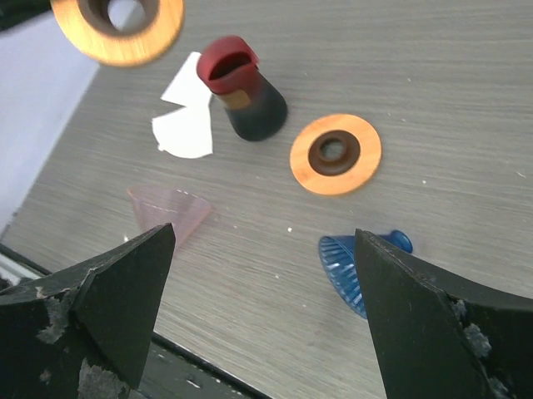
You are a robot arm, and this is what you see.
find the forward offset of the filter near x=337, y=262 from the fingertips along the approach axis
9.9 cm

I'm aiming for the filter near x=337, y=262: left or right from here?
right

